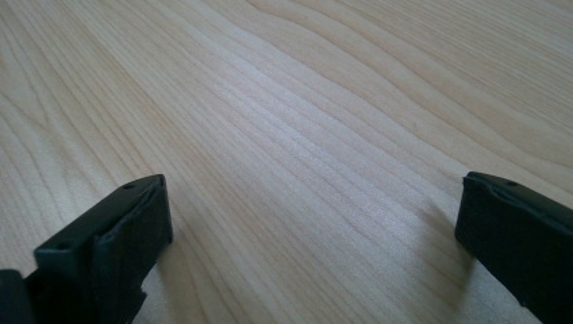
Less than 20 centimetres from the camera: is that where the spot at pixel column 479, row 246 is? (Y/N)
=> Y
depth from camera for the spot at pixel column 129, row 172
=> ~10.6 centimetres
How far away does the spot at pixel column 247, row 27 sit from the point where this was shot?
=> ~14.0 centimetres
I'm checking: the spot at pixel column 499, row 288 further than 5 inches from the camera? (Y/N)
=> N
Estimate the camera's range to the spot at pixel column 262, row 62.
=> ~13.0 centimetres
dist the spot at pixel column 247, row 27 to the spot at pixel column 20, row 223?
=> ~11.8 centimetres
